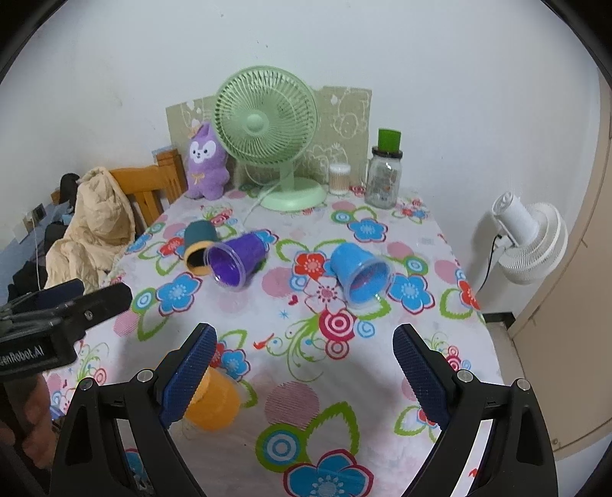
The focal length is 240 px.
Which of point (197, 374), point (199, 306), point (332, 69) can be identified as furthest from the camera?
point (332, 69)

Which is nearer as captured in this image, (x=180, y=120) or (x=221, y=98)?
(x=221, y=98)

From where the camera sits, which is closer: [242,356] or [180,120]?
[242,356]

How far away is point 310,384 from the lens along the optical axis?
23.9 cm

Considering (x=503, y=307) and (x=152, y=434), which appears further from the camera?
(x=503, y=307)

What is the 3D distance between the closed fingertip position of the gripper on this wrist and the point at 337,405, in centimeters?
15.3

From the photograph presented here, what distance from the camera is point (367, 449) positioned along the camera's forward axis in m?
0.18

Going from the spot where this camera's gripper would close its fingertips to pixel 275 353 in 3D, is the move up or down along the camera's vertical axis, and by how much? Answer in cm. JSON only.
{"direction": "down", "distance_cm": 7.6}

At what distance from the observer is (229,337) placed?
0.943 feet

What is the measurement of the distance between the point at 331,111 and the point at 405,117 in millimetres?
200

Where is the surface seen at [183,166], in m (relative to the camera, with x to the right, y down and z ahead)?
(-0.391, -0.308, 0.645)

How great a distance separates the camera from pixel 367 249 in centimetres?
41.8

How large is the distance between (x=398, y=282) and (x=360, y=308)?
0.09 m

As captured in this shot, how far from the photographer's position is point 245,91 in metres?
0.34

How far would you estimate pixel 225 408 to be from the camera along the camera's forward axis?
0.19 meters

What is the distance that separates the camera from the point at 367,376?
9.54 inches

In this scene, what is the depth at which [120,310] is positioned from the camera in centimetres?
10.9

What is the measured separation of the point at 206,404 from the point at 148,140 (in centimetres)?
80.4

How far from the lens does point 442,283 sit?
348mm

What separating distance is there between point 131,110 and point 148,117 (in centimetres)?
9.6

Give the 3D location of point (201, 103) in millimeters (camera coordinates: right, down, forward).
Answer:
(-295, -454, 518)

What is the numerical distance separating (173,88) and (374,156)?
61.6 cm

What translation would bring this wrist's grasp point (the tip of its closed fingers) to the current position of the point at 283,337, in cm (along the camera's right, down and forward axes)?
(-2.7, 5.9, 16.0)

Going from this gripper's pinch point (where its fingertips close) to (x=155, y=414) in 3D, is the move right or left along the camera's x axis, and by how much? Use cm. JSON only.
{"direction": "left", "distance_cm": 4.5}

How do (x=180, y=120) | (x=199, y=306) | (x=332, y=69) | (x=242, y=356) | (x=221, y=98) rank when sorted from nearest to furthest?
(x=242, y=356) → (x=199, y=306) → (x=221, y=98) → (x=332, y=69) → (x=180, y=120)

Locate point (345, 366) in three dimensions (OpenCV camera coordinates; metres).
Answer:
(0.049, 0.123, 0.254)

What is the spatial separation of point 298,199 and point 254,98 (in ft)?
0.84
